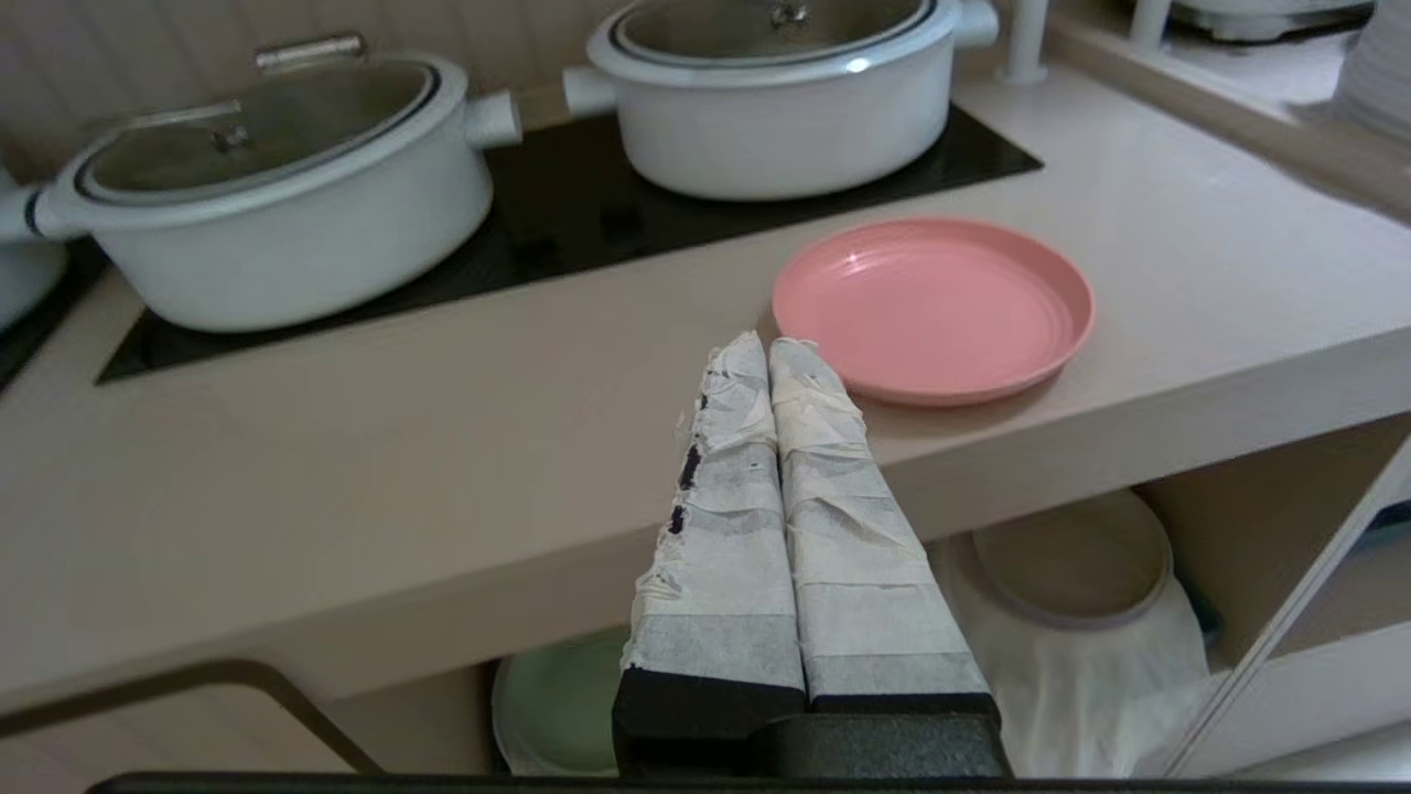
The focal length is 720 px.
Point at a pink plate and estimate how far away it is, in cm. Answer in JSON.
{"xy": [938, 304], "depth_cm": 49.7}
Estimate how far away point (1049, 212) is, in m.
0.57
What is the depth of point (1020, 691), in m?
0.73
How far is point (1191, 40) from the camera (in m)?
0.80
